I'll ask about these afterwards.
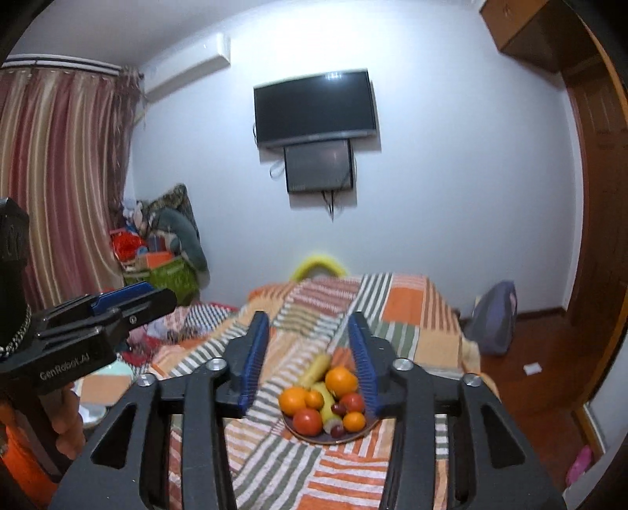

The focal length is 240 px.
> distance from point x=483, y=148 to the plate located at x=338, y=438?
My estimate is 63.7 in.
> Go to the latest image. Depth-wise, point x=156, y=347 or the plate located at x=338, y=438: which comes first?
That's the plate located at x=338, y=438.
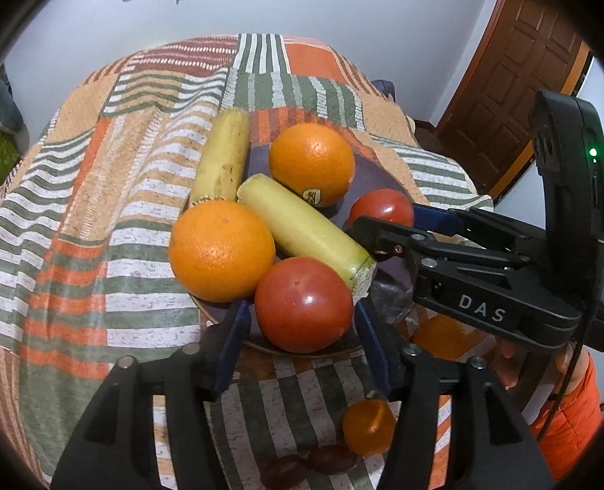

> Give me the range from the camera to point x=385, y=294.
6.0 in, roughly.
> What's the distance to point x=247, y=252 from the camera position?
4.7 in, roughly.
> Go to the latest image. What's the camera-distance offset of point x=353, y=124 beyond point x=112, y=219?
6.3 in behind.
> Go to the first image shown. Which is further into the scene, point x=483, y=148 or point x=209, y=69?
Point x=209, y=69, I'd say.
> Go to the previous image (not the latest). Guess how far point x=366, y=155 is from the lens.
I'd estimate 51.0 in.
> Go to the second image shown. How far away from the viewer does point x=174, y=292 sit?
It's 5.3 in away.
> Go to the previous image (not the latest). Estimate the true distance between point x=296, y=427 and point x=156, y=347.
About 32.8 in apart.
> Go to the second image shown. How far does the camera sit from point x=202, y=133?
8.4 in.
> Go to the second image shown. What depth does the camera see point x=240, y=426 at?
The camera is 3.8 in from point x=240, y=426.
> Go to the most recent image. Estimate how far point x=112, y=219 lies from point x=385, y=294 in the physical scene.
I'd say 9.1 in.
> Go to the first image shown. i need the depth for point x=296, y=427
It's roughly 12.9 in from the lens.
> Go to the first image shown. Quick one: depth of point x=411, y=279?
The depth is 31.7 in.
